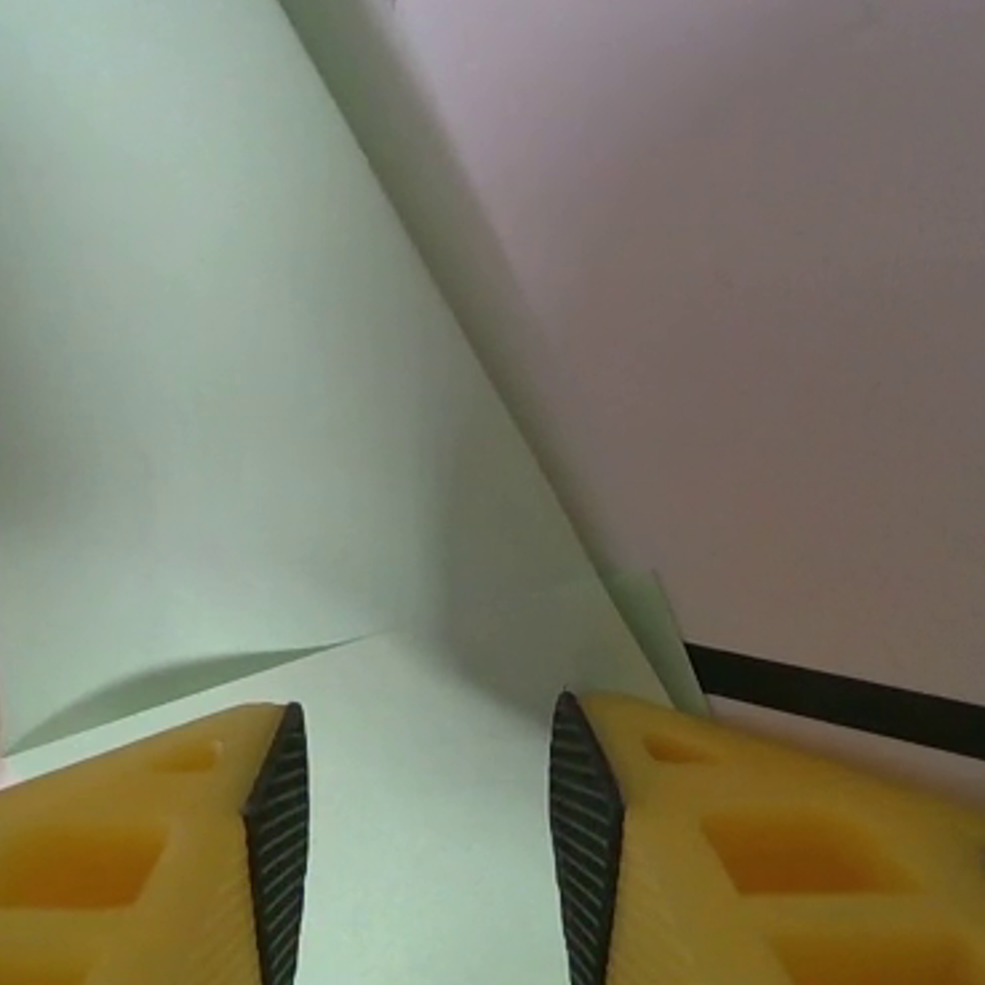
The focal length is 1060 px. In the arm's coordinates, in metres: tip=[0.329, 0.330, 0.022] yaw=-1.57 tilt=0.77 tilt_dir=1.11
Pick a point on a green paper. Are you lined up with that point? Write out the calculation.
Green paper: pixel (431, 892)
Where the gripper would land if lowered straight down: (499, 712)
Offset right in the picture ≈ -0.010 m
Offset up in the picture ≈ -0.024 m
Picture right, in the arm's axes = (cos(yaw), sin(yaw)) = (cos(-1.57), sin(-1.57)) = (0.001, -1.000)
Picture up, in the arm's axes = (-sin(yaw), cos(yaw)) = (1.000, 0.001)
Move = offset right × picture right + offset up × picture up = -0.010 × (0.001, -1.000) + (-0.024) × (1.000, 0.001) = (-0.024, 0.010) m
Target = tip + move = (0.329, 0.330) + (-0.024, 0.010) = (0.305, 0.340) m
Distance to move = √((-0.024)² + 0.010²) = 0.026 m
Lined up (within 0.02 m)? 0.026 ≥ 0.02, so no
